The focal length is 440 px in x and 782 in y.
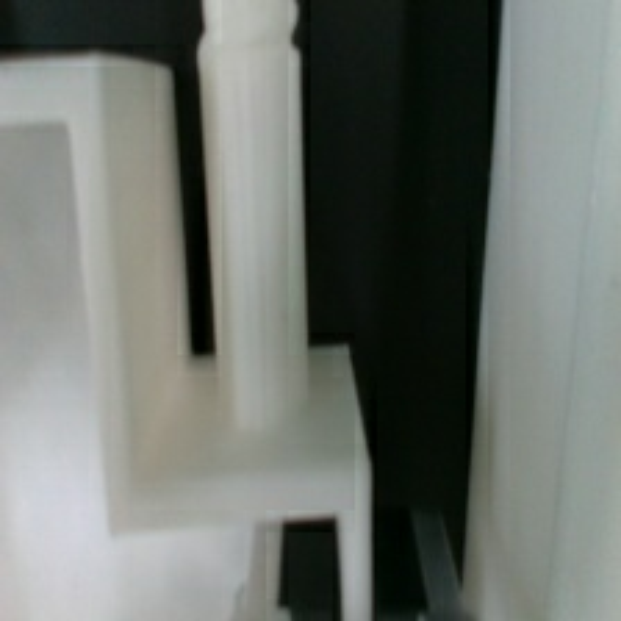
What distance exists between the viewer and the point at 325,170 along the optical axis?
0.079 metres

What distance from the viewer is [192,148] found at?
0.077 m

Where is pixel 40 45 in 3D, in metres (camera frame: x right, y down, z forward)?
(-0.046, -0.025, 0.074)

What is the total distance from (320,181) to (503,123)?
0.109 feet

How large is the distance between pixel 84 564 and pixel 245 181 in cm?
5.9

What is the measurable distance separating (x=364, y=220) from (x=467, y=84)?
2.3 centimetres

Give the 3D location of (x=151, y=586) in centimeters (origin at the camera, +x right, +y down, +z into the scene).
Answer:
(-3.3, 3.2, 8.9)

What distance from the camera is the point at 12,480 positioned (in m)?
0.085

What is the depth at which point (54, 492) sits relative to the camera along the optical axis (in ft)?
0.280

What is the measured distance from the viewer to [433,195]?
8.0 centimetres

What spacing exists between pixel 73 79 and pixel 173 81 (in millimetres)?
24

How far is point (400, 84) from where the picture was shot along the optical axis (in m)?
0.077

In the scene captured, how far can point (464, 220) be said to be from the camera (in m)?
0.081

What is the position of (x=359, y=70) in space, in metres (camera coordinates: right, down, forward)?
(0.008, -0.023, 0.076)

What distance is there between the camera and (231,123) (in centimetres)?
6.1

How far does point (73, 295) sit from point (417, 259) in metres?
0.063

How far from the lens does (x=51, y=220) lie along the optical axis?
0.078 metres

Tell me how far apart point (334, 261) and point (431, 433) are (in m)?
0.027
